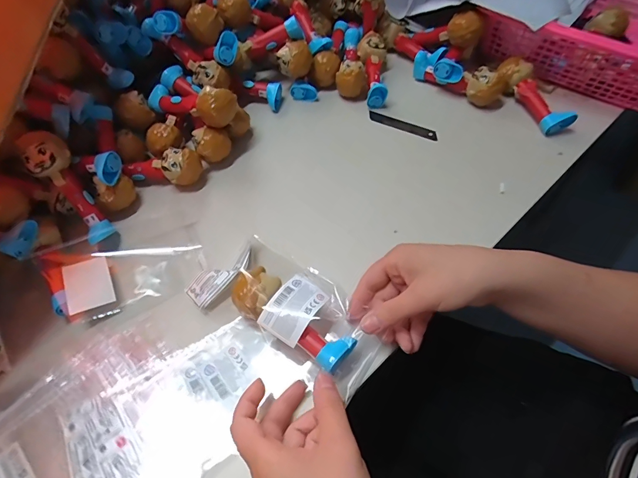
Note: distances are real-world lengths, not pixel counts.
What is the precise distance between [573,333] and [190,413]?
0.336 meters

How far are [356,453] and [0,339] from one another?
1.157ft

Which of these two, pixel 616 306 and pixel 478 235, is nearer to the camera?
pixel 616 306

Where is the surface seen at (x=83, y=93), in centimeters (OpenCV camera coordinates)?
(-26.5, -16.4, 41.7)

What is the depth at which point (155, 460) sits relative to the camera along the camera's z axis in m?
0.294

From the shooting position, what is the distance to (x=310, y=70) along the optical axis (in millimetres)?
537

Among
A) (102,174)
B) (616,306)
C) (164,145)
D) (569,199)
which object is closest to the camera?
(616,306)

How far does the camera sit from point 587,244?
55.19 inches

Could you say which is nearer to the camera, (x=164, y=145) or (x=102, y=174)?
(x=102, y=174)

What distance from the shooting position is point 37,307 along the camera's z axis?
0.372 metres

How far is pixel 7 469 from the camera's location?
295 mm

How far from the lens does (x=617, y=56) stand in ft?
1.454

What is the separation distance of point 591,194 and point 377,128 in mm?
1110

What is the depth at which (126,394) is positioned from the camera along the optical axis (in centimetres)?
32.4

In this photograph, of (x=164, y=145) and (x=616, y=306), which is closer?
(x=616, y=306)

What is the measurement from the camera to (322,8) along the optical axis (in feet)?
1.909

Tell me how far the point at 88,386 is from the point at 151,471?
0.322 ft

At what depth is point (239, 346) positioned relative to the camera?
13.76 inches

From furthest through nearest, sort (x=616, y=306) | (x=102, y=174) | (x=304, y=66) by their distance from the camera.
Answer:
(x=304, y=66)
(x=102, y=174)
(x=616, y=306)

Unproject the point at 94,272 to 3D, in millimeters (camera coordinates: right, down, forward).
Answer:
(-231, 35, 381)

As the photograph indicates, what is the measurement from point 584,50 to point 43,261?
26.30 inches

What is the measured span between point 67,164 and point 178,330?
0.700ft

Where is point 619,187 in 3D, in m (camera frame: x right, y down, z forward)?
(0.963, -0.165, 1.188)
